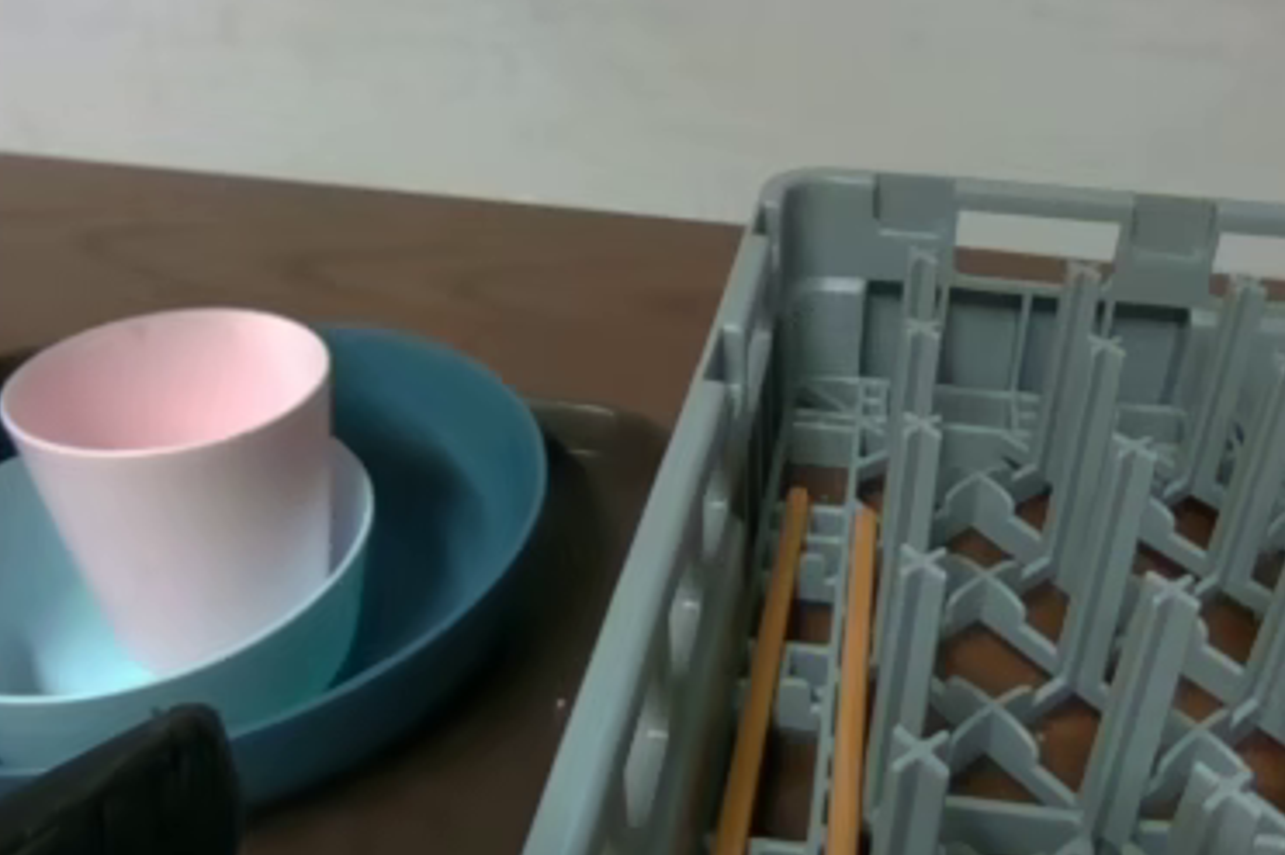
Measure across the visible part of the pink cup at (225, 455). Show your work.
Actual size ≈ 6.8 cm
Edge pixels: (65, 536), (328, 404)
Size in pixels = sqrt((328 - 65)^2 + (536 - 404)^2) = 294 px
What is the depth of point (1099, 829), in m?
0.267
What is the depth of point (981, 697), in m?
0.296
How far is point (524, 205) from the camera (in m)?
0.634
